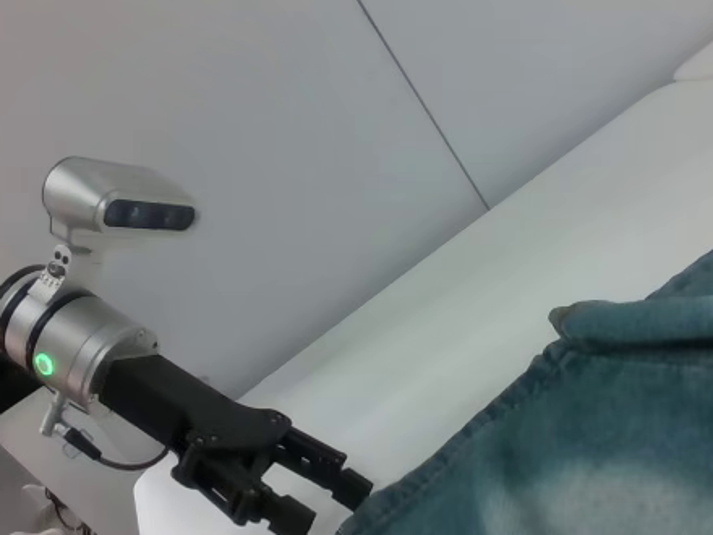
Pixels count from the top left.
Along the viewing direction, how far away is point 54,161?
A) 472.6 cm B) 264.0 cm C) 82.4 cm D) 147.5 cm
C) 82.4 cm
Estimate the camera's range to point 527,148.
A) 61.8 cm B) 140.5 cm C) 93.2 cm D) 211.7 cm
C) 93.2 cm
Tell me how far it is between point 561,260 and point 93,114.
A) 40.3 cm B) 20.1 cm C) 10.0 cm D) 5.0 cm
A) 40.3 cm
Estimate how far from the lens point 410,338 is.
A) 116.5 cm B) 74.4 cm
B) 74.4 cm
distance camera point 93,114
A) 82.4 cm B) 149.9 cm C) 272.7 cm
A) 82.4 cm
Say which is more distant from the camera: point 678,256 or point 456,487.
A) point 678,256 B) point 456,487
A) point 678,256
